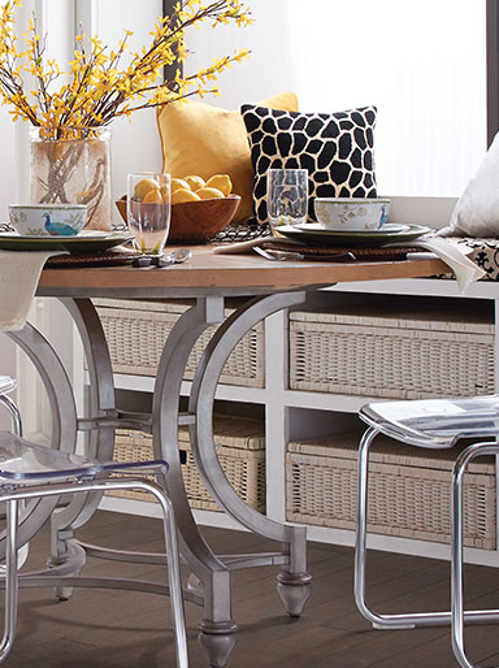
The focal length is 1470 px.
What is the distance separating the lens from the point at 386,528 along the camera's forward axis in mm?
3533

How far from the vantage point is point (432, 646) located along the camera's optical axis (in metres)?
2.75

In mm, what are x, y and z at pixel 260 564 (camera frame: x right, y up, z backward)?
(21, -445, -2838)

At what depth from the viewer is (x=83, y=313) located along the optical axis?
291 cm

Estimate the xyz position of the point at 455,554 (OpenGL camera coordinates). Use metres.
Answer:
(0.36, -0.38, -2.53)

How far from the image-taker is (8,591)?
2694mm

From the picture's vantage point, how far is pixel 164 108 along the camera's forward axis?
4259 mm

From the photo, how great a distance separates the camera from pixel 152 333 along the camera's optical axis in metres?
3.97

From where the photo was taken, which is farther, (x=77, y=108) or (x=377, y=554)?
(x=377, y=554)

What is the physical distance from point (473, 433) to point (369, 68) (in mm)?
2145

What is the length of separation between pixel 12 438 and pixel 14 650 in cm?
46

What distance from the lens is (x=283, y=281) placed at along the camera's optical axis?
2.27m

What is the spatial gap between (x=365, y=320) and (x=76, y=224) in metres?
1.26

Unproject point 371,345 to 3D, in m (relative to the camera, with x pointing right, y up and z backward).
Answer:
(0.29, -0.03, -3.56)

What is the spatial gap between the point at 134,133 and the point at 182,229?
6.87 ft

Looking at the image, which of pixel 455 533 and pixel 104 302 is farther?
pixel 104 302

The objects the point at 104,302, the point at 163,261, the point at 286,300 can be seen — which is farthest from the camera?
the point at 104,302

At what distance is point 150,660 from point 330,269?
0.84 meters

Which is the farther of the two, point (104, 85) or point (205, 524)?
point (205, 524)

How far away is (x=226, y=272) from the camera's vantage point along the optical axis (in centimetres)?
226

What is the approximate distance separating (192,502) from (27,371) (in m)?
0.84

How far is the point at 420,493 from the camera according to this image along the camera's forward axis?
11.4ft

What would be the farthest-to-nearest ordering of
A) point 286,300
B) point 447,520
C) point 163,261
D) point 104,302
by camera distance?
point 104,302
point 447,520
point 286,300
point 163,261
